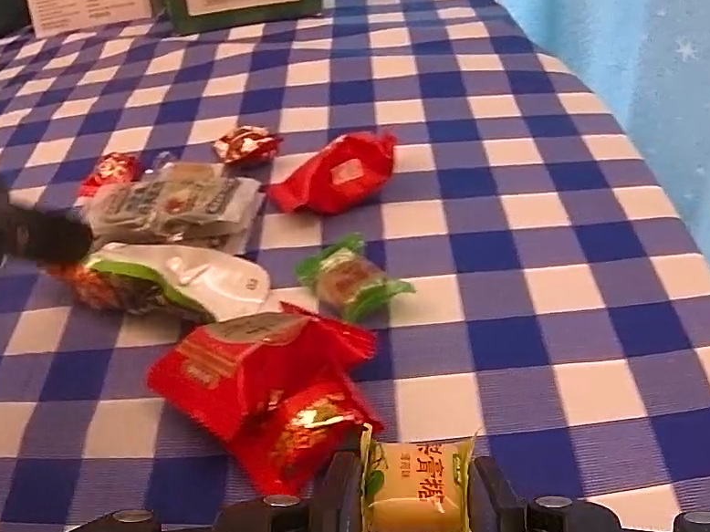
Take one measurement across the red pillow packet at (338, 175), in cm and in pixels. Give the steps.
Actual size ≈ 2.9 cm
Endpoints: (320, 150), (357, 202)
Size in the image = √((357 - 320)² + (202 - 150)²) = 64 px
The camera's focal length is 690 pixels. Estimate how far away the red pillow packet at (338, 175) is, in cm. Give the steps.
Distance from the camera = focal length · actual size / size in the image = 690 · 2.9 / 64 = 31.3 cm
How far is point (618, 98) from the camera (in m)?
0.853
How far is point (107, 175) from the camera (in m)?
0.328
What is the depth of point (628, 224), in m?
0.304
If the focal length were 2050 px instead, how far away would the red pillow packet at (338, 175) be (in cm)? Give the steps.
Distance from the camera = focal length · actual size / size in the image = 2050 · 2.9 / 64 = 92.9 cm
